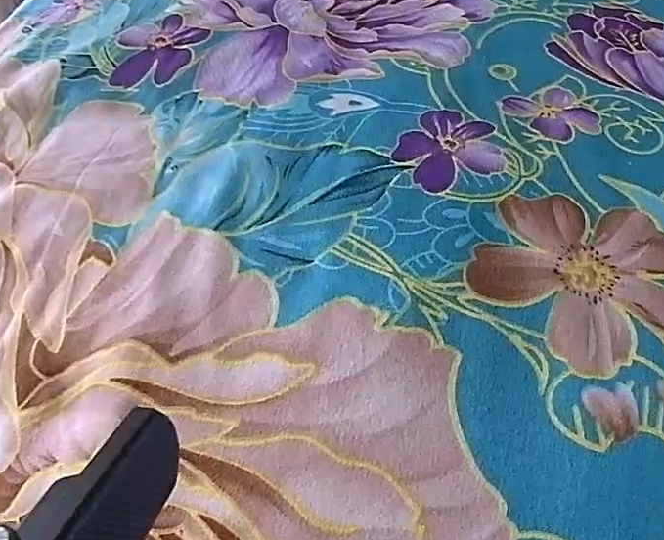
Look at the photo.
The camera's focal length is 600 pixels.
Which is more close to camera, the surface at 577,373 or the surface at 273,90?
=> surface at 577,373
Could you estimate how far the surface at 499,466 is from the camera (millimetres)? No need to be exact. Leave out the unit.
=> 157
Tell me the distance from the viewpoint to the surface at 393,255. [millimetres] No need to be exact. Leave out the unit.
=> 208
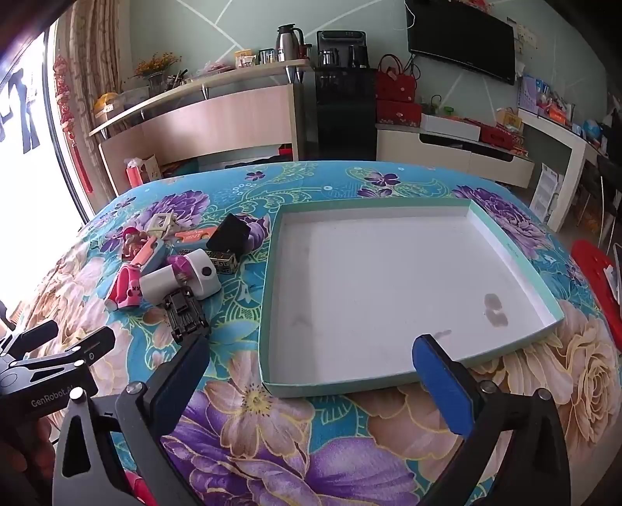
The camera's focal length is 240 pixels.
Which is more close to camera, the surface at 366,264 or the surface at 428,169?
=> surface at 366,264
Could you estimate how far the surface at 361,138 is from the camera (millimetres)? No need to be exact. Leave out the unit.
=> 1177
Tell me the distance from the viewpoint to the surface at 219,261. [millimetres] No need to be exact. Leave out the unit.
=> 254
